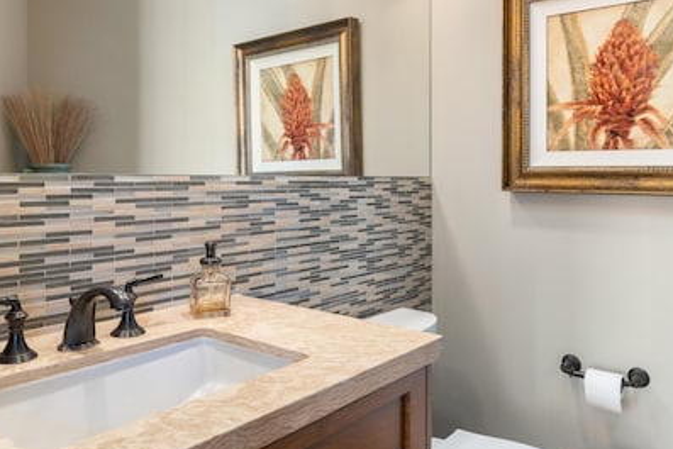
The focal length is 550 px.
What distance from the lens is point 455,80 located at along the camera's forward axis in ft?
6.43

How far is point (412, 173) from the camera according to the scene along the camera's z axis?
197cm

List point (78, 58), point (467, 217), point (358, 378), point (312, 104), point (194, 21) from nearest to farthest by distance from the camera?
point (358, 378)
point (78, 58)
point (194, 21)
point (312, 104)
point (467, 217)

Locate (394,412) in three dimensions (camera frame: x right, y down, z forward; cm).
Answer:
(9, 30, 93)

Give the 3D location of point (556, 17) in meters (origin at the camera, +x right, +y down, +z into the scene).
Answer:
(0.70, -0.66, 1.71)

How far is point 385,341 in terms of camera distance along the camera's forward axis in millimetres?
970

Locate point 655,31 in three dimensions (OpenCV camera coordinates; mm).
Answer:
(907, -555, 1560)

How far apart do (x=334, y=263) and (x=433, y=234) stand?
573 mm

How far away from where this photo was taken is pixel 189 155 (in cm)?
121

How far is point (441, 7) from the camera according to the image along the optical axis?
1.97 meters

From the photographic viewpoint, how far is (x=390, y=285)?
1877mm

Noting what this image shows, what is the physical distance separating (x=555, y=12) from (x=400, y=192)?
755mm

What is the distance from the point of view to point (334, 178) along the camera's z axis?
163 cm

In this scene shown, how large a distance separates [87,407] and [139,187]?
428mm

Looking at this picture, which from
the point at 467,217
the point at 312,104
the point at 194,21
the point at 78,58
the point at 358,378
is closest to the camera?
the point at 358,378

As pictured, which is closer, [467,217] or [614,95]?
[614,95]

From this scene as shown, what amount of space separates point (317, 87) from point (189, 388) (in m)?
0.98

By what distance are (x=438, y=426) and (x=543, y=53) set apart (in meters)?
1.37

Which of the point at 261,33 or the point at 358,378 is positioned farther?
the point at 261,33

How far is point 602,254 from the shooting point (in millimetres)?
1731

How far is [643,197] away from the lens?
165 centimetres

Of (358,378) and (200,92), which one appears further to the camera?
(200,92)

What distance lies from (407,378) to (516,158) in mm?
1107
